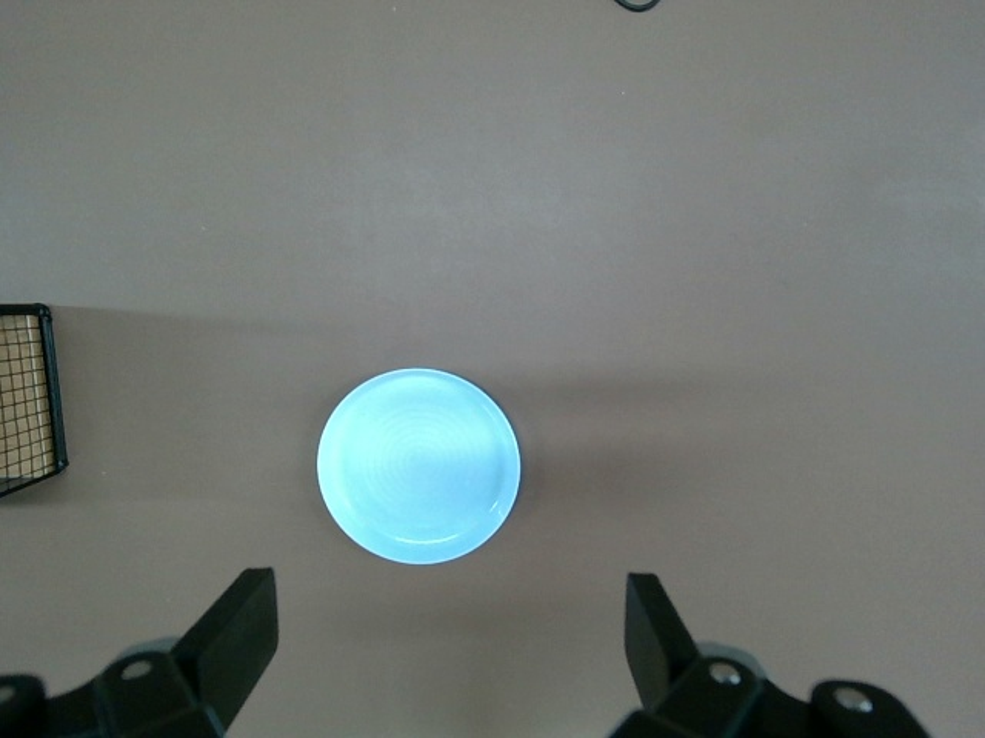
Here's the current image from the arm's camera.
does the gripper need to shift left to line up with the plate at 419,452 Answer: yes
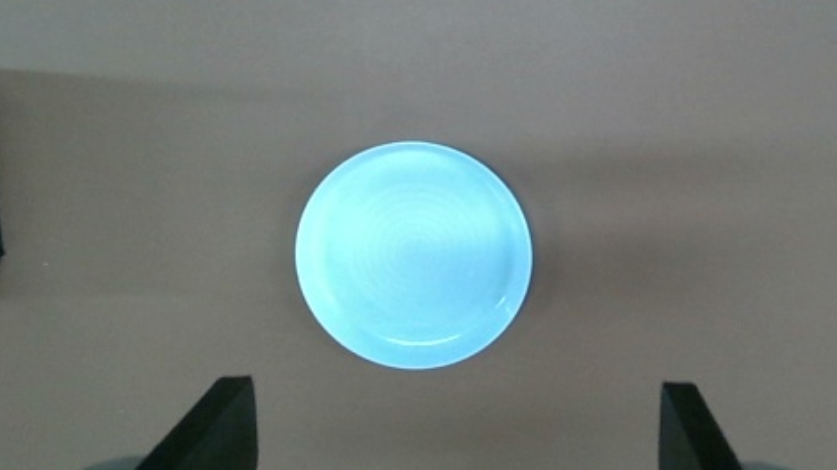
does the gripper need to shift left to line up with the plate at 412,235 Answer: yes
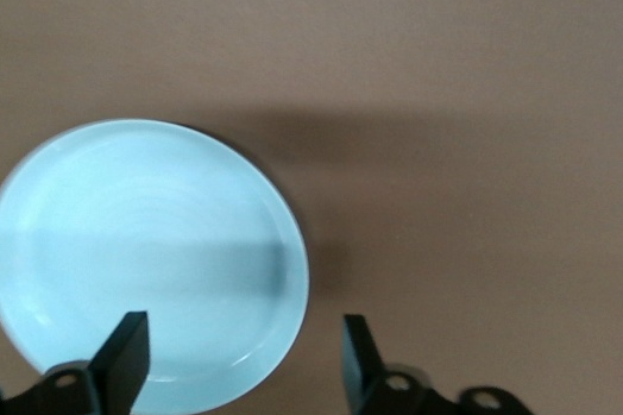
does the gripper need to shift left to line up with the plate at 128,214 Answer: yes
